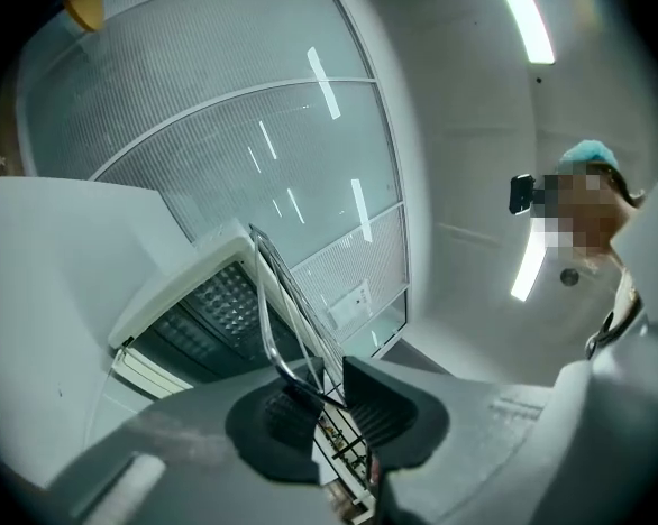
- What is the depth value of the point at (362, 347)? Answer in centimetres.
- ~200.3 cm.
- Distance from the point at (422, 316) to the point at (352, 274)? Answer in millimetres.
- ~2041 mm.
